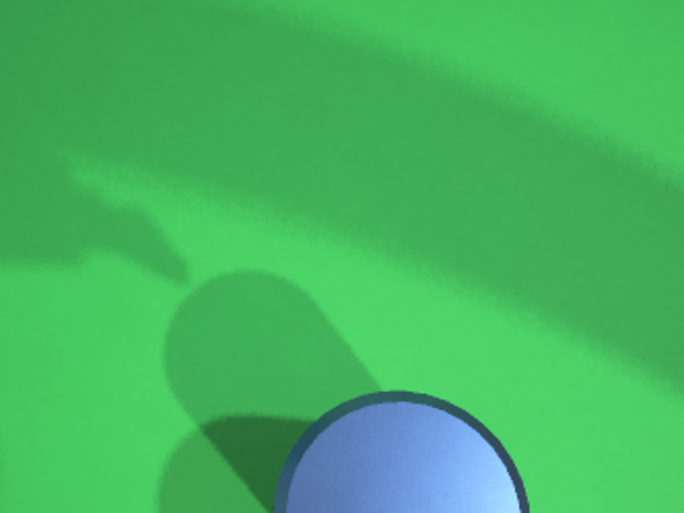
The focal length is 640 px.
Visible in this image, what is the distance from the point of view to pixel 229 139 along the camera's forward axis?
34.2cm

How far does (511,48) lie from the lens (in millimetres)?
366

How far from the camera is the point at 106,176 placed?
0.33 m

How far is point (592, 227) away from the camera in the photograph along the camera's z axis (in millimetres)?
333

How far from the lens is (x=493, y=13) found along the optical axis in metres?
0.37

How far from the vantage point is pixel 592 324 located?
31.5 centimetres

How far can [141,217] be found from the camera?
1.066ft
